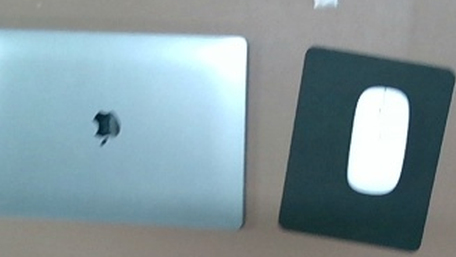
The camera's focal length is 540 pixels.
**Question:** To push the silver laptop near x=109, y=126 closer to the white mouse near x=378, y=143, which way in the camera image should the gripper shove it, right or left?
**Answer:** right

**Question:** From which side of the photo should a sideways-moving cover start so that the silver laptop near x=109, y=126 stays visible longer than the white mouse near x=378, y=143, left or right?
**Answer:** right

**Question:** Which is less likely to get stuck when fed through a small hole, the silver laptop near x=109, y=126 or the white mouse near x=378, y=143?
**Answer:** the white mouse

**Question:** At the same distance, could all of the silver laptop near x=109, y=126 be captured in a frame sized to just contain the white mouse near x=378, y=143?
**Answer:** no

